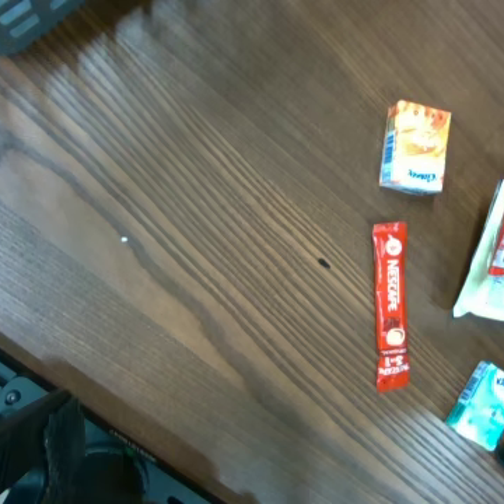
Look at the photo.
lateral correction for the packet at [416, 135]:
Right.
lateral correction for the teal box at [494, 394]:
Right.
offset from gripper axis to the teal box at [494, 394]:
18.1 centimetres to the right; 24.7 centimetres down.
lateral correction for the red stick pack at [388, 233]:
Right.
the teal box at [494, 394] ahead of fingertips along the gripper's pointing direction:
26.7 centimetres.
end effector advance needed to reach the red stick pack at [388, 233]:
30.9 centimetres.
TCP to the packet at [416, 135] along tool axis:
33.2 centimetres.
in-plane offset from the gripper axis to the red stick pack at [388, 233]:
7.1 centimetres to the right; 9.3 centimetres down.
